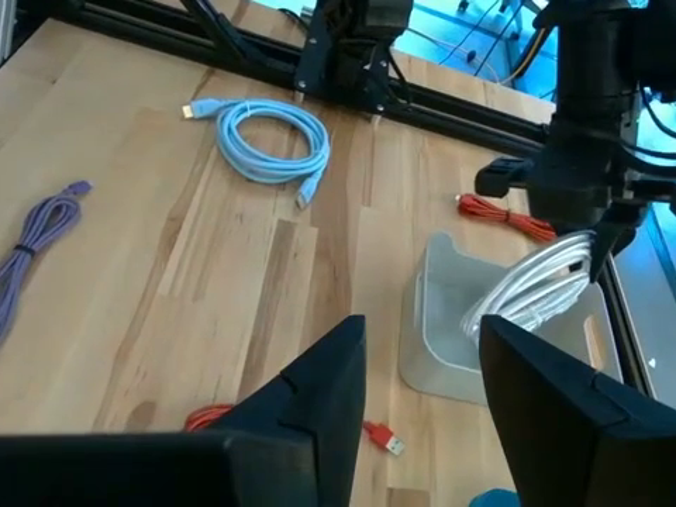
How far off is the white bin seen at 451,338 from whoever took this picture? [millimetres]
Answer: 457 millimetres
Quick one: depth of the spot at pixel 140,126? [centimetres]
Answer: 52.0 centimetres
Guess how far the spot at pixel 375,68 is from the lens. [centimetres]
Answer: 61.4 centimetres
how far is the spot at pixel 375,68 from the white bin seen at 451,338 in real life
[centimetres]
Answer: 37.8 centimetres
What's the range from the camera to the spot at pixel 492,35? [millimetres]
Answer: 2809 millimetres
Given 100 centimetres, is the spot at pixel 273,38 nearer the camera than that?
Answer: yes
